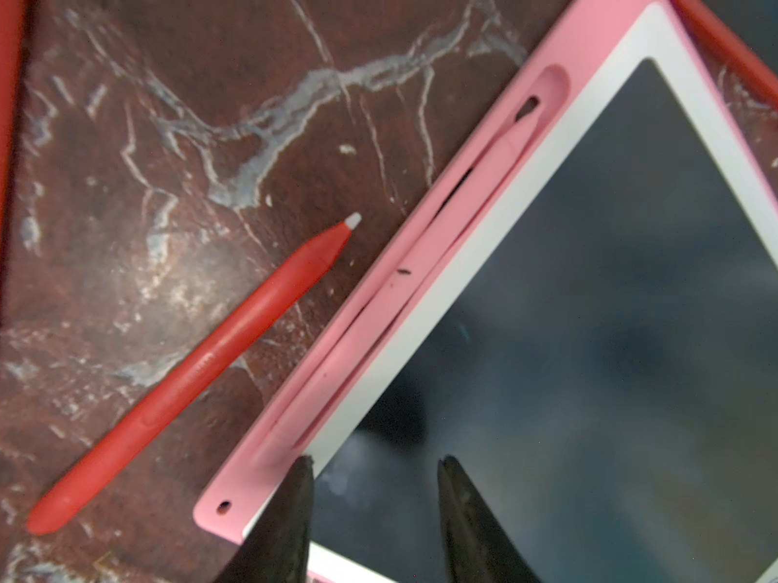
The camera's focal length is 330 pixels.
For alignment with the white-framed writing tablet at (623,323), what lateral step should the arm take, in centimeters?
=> About 8.3 cm to the right, I think.
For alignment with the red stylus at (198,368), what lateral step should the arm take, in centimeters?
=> About 4.7 cm to the left, I think.
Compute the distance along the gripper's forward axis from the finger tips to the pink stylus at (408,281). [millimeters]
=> 19 mm ahead.
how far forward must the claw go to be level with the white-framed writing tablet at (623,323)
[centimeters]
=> Approx. 3.1 cm.
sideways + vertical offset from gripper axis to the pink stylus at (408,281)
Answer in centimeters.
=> It's 0.9 cm to the right and 4.8 cm up.
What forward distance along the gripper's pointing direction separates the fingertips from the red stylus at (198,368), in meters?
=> Approx. 0.005 m.
